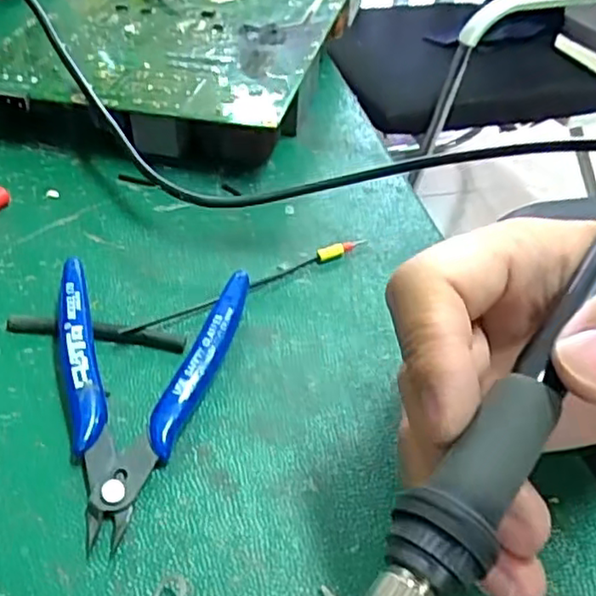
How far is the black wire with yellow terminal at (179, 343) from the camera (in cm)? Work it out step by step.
Endpoints: (7, 324), (364, 242)
Real size ≈ 15.6 cm
Size in pixels = √((364 − 7)² + (324 − 242)²) = 366 px
Focal length ≈ 650 px
Depth = focal length × real size ÷ size in pixels = 650 × 15.6 ÷ 366 = 27.7 cm
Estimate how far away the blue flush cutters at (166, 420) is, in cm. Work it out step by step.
Endpoints: (244, 272), (88, 551)
Real size ≈ 11.7 cm
Size in pixels = √((244 − 88)² + (551 − 272)²) = 320 px
Depth = focal length × real size ÷ size in pixels = 650 × 11.7 ÷ 320 = 23.8 cm
